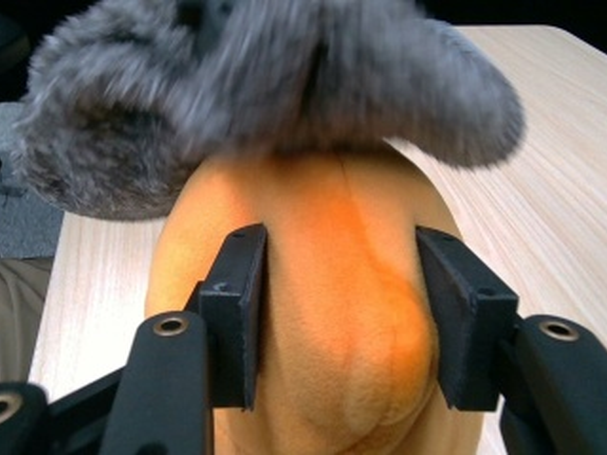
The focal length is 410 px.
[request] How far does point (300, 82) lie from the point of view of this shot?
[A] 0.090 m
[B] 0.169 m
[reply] A
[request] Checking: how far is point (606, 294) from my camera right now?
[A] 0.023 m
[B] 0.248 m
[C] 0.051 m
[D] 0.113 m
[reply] B
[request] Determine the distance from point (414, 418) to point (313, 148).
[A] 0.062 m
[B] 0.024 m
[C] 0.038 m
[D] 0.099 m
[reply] A
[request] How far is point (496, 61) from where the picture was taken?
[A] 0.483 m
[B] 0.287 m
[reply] A
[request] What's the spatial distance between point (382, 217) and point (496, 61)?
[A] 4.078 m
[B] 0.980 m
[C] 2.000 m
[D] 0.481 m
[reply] D
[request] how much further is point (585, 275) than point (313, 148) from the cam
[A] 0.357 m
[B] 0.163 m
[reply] B
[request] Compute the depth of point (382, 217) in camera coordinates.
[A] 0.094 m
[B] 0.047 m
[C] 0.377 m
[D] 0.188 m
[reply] A
